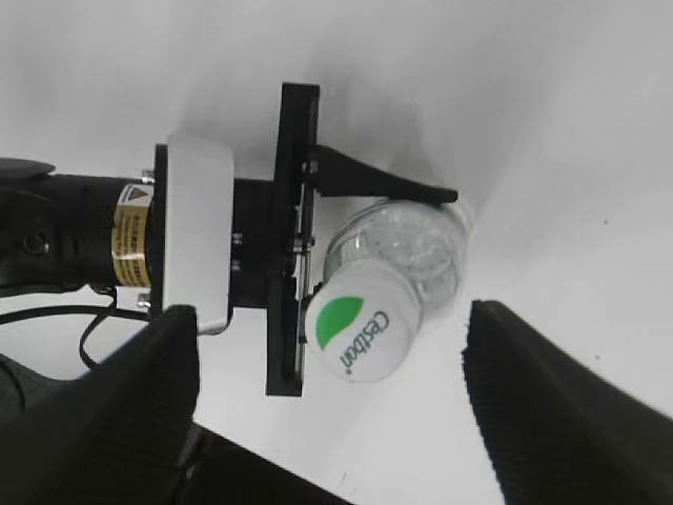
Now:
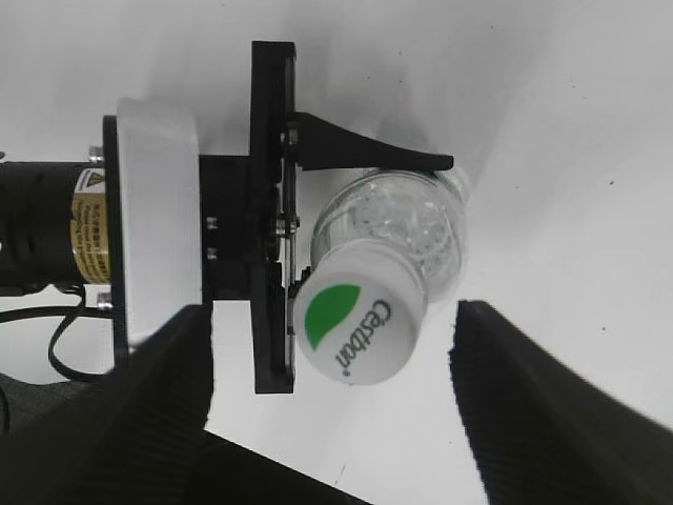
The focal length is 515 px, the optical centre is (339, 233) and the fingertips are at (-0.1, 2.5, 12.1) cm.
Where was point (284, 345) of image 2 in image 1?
[295, 352]
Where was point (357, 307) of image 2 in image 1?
[360, 315]
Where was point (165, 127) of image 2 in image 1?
[207, 155]
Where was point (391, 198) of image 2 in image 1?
[399, 224]
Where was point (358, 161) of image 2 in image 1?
[371, 190]
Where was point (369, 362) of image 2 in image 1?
[369, 363]
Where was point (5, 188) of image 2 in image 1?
[57, 197]
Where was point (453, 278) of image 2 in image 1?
[450, 297]
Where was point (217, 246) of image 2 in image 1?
[240, 259]
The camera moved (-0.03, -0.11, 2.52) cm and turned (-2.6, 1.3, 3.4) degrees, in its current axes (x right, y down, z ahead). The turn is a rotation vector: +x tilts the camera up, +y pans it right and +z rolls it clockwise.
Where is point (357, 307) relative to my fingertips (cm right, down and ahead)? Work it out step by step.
Same point in image 1: (360, 315)
Lens distortion: small
Without the rotation = (360, 315) rotated by (2.6, -1.3, -3.4) degrees = (352, 290)
Shift in y = 290 − 307 = -17 px
Pixels from centre = 290 − 233 = 57 px
Depth = (focal length × move down − pixels from centre × move ahead) / shift = (515 × (-0.11) − 57 × 2.52) / (-17) = (-56.65 − 143.64) / (-17) = -200.29 / (-17) = 11.8 cm
Right of the camera = (x − centre x) × depth / focal length = (357 − 339) × 11.8 / 515 = 0.4 cm
Down from the camera = (y − centre y) × depth / focal length = (307 − 233) × 11.8 / 515 = 1.7 cm
From the fingertips = (right, down, depth) − fingertips = (0.4, 1.7, 11.8) − (-0.1, 2.5, 12.1) = (0.5, -0.8, -0.3) cm
Is that point where the fingertips would close? yes
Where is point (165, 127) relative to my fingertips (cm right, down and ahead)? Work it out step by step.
Same point in image 1: (207, 155)
Lens distortion: small
Without the rotation = (207, 155) rotated by (2.6, -1.3, -3.4) degrees = (188, 139)
Shift in x = 188 − 165 = 23 px
Pixels from centre = 188 − 339 = -151 px
Depth = (focal length × move right − pixels from centre × move ahead) / shift = (515 × (-0.03) − (-151) × 2.52) / 23 = (-15.45 − (-380.52)) / 23 = 365.07 / 23 = 15.9 cm
Right of the camera = (x − centre x) × depth / focal length = (165 − 339) × 15.9 / 515 = -5.4 cm
Down from the camera = (y − centre y) × depth / focal length = (127 − 233) × 15.9 / 515 = -3.3 cm
From the fingertips = (right, down, depth) − fingertips = (-5.4, -3.3, 15.9) − (-0.1, 2.5, 12.1) = (-5.3, -5.8, 3.8) cm
Is that point where the fingertips would close? no
